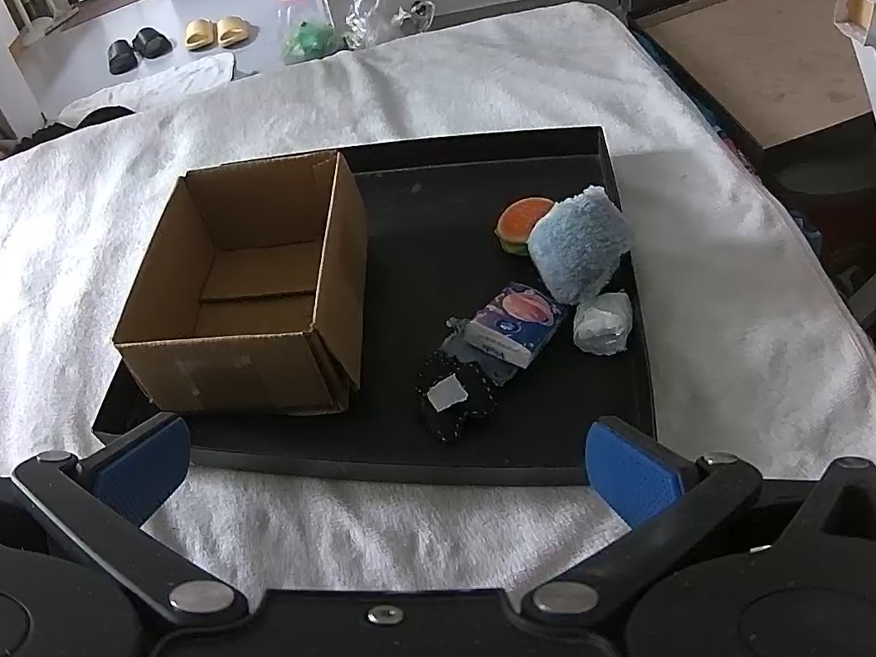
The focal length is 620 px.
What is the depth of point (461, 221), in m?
0.53
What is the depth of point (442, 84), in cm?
69.4
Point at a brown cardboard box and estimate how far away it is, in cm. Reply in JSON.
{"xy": [246, 297], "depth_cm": 49.7}
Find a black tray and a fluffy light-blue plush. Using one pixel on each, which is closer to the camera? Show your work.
Black tray: pixel (435, 197), depth ≈ 55.4 cm
Fluffy light-blue plush: pixel (578, 241), depth ≈ 38.3 cm
Comparison: 38.3 < 55.4
Closer: fluffy light-blue plush
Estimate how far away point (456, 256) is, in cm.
50.1
